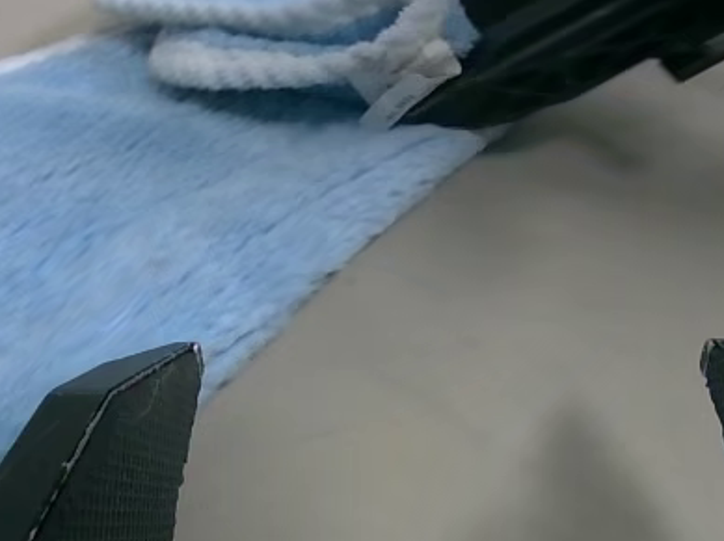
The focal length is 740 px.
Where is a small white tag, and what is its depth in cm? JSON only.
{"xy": [393, 95], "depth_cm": 18.2}
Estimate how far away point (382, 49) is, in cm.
17.6
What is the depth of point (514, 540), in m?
0.119
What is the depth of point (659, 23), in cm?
17.0
